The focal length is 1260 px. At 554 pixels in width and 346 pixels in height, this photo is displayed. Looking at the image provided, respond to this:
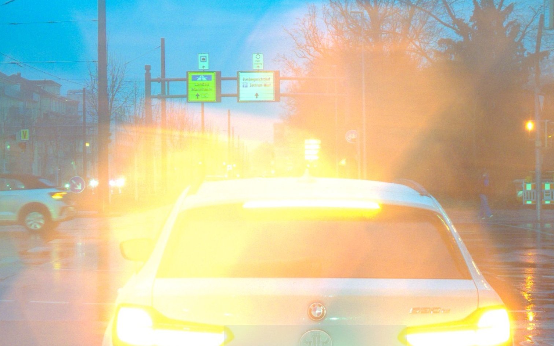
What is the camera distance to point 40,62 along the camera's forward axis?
4875 cm

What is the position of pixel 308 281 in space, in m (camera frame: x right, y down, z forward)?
(0.12, 0.42, 4.89)

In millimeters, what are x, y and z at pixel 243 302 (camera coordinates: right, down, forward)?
(-131, 495, 4849)

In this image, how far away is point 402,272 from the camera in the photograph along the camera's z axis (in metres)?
4.92

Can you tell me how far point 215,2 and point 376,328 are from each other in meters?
64.9

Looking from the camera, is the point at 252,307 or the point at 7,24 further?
the point at 7,24

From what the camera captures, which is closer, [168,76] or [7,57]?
[7,57]

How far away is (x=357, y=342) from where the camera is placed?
4.86 metres

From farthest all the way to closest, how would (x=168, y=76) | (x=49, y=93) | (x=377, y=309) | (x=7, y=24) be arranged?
(x=168, y=76)
(x=7, y=24)
(x=49, y=93)
(x=377, y=309)

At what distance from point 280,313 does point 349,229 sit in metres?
0.42

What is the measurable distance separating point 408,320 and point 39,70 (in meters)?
45.2

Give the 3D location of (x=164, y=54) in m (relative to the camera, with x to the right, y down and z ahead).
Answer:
(-6.20, -6.43, 69.07)

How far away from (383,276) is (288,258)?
38 centimetres

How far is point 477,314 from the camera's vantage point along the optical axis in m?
4.89

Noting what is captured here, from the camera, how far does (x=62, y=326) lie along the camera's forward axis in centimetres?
483

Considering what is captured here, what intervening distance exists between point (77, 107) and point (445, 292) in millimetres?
45045

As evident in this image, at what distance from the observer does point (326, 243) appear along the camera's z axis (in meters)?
4.93

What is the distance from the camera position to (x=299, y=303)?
4.84 meters

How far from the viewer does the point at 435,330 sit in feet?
15.9

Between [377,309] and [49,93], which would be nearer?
[377,309]

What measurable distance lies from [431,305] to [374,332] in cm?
25

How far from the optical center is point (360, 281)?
4.90 metres

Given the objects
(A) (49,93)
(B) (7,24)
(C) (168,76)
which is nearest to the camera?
(A) (49,93)
